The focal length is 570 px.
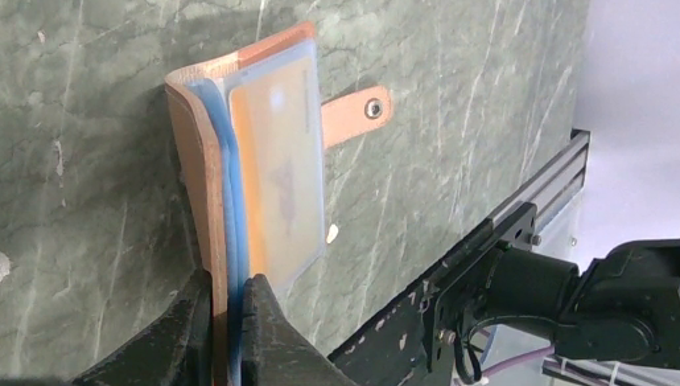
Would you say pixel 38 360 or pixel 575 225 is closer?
pixel 38 360

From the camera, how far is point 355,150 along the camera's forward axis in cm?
29.8

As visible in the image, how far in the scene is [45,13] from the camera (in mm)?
151

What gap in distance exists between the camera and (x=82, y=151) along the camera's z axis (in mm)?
168

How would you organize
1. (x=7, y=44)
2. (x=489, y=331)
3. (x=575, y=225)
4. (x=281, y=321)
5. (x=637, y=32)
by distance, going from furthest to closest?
(x=575, y=225) > (x=637, y=32) > (x=489, y=331) > (x=7, y=44) > (x=281, y=321)

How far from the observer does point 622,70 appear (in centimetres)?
64.7

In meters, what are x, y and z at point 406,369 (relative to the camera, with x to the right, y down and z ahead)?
(0.045, 0.125, 0.409)

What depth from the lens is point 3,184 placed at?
14.9 cm

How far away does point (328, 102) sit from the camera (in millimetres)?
270

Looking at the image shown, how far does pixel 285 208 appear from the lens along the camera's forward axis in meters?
0.217

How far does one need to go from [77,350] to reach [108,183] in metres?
0.058

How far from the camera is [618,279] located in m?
0.416

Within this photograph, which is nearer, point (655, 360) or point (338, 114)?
point (338, 114)

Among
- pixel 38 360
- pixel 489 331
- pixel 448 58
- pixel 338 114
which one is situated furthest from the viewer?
pixel 489 331

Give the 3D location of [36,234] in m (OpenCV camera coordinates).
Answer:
(-0.091, 0.012, 0.160)

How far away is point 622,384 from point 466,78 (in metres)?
0.534

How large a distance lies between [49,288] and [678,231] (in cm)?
68.3

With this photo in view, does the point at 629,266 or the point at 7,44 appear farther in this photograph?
the point at 629,266

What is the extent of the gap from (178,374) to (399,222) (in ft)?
0.933

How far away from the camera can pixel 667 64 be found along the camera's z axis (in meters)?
0.624

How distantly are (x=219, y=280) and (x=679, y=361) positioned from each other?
36.9 cm

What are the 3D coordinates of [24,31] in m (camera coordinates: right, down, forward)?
(-0.086, -0.045, 0.147)

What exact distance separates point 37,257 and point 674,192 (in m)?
0.671
